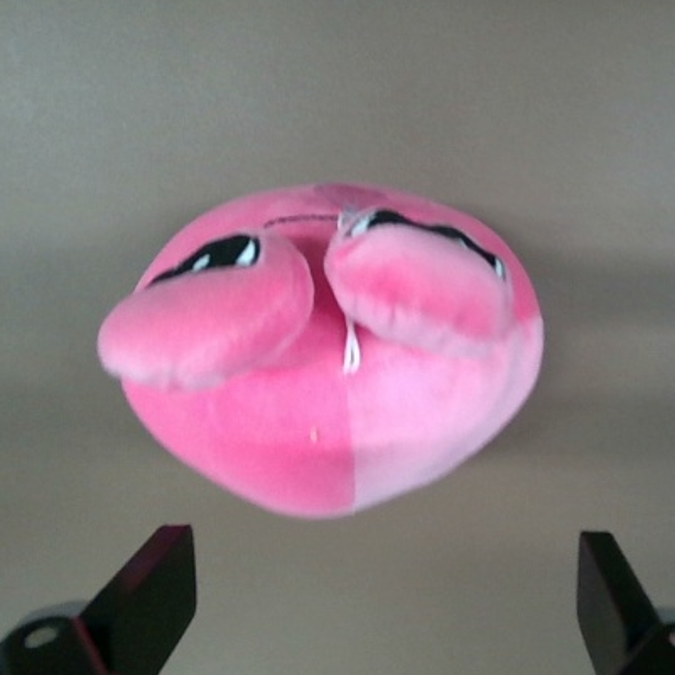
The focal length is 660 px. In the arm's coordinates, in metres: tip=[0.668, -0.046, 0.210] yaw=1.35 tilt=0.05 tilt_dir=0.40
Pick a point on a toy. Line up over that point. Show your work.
Toy: pixel (324, 343)
Going straight down, the gripper lands at: (402, 354)
Error right in the image ≈ -0.025 m
Error up in the image ≈ 0.037 m
Image right, in the arm's axes = (cos(yaw), sin(yaw)) = (cos(1.35), sin(1.35)) = (0.219, 0.976)
Image up, in the arm's axes = (-sin(yaw), cos(yaw)) = (-0.976, 0.219)
Move = error right * image right + error up * image up = -0.025 * (0.219, 0.976) + 0.037 * (-0.976, 0.219) = (-0.042, -0.016) m
Goal = tip + move = (0.668, -0.046) + (-0.042, -0.016) = (0.626, -0.062) m
Distance to move = sqrt((-0.042)^2 + (-0.016)^2) = 0.045 m
Lined up to begin with (within 0.02 m)? 0.045 >= 0.02, so no
